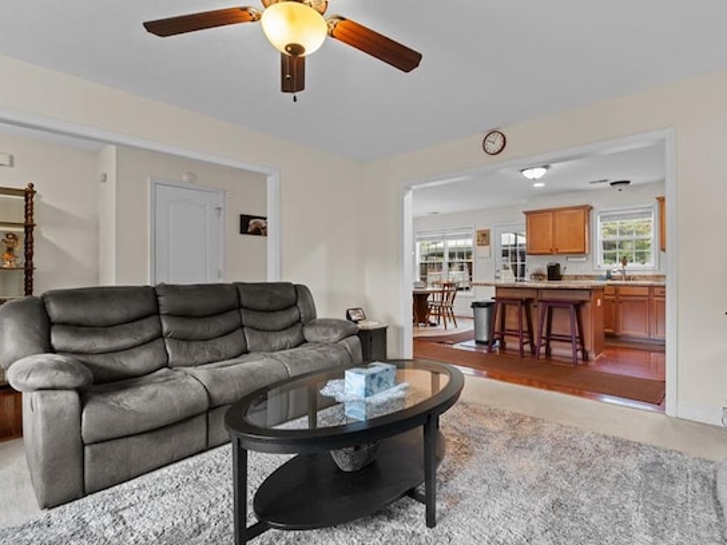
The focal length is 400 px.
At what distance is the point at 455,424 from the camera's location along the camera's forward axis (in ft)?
8.96

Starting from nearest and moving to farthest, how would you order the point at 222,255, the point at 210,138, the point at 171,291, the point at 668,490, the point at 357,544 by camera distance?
the point at 357,544 < the point at 668,490 < the point at 171,291 < the point at 210,138 < the point at 222,255

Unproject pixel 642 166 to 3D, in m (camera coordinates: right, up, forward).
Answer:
(3.73, 1.42, 5.17)

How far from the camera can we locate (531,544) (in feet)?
4.97

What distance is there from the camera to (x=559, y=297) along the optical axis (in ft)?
16.0

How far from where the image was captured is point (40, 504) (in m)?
1.87

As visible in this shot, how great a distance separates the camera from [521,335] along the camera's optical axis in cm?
493

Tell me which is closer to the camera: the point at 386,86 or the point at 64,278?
the point at 386,86

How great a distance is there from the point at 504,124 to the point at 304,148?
216 cm

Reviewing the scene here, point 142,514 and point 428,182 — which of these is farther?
point 428,182

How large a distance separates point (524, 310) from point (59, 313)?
4734 mm

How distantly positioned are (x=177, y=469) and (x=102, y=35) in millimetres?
2570

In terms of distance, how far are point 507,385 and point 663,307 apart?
3661mm

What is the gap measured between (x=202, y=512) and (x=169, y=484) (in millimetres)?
359

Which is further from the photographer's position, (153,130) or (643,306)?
(643,306)

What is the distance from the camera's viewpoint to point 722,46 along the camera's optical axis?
7.98 feet

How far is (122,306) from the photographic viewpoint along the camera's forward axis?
272cm

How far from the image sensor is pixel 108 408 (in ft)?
6.57

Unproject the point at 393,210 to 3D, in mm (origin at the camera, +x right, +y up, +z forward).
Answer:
(375, 761, 4845)

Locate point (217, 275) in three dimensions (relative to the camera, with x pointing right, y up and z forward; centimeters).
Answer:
(-191, -4, 529)

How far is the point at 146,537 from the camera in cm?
162

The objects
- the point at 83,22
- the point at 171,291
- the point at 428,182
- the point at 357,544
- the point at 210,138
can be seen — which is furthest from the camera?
the point at 428,182

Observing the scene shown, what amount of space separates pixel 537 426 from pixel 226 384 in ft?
6.81
